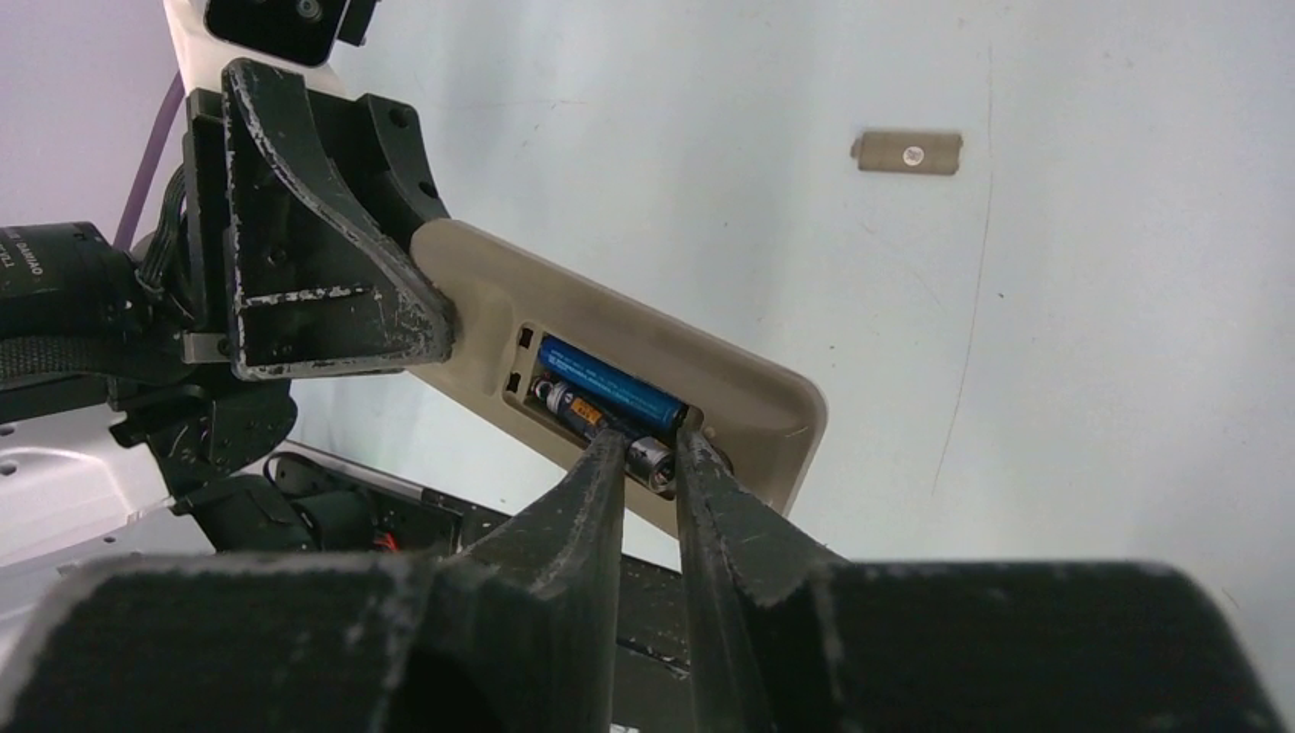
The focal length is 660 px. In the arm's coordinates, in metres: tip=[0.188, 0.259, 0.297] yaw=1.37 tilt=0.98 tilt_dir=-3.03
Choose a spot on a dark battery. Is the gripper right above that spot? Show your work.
Dark battery: at (649, 458)
Spot straight below the gripper: (655, 443)
Error right in the image ≈ -0.001 m
Error up in the image ≈ -0.003 m
Image right, in the arm's axes = (cos(yaw), sin(yaw)) = (cos(1.37), sin(1.37)) = (0.199, 0.980)
Image up, in the arm's axes = (-sin(yaw), cos(yaw)) = (-0.980, 0.199)
Move = error right × image right + error up × image up = -0.001 × (0.199, 0.980) + (-0.003) × (-0.980, 0.199) = (0.003, -0.002) m
New position = tip + move = (0.188, 0.259) + (0.003, -0.002) = (0.191, 0.257) m
Length of the move = √(0.003² + (-0.002)²) = 0.004 m
Lined up (within 0.02 m)? 0.004 < 0.02, so yes
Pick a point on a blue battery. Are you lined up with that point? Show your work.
Blue battery: at (626, 396)
Spot straight below the gripper: (655, 443)
Error right in the image ≈ -0.007 m
Error up in the image ≈ 0.011 m
Image right, in the arm's axes = (cos(yaw), sin(yaw)) = (cos(1.37), sin(1.37)) = (0.199, 0.980)
Image up, in the arm's axes = (-sin(yaw), cos(yaw)) = (-0.980, 0.199)
Move = error right × image right + error up × image up = -0.007 × (0.199, 0.980) + 0.011 × (-0.980, 0.199) = (-0.012, -0.005) m
New position = tip + move = (0.188, 0.259) + (-0.012, -0.005) = (0.176, 0.254) m
Length of the move = √((-0.012)² + (-0.005)²) = 0.013 m
Lined up (within 0.02 m)? 0.013 < 0.02, so yes
